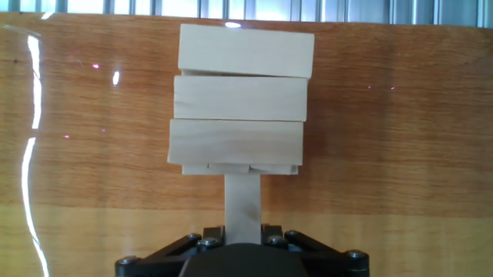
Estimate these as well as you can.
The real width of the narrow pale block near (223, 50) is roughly 25 mm.
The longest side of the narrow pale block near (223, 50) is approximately 75 mm.
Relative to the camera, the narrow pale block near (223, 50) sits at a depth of 195 mm.
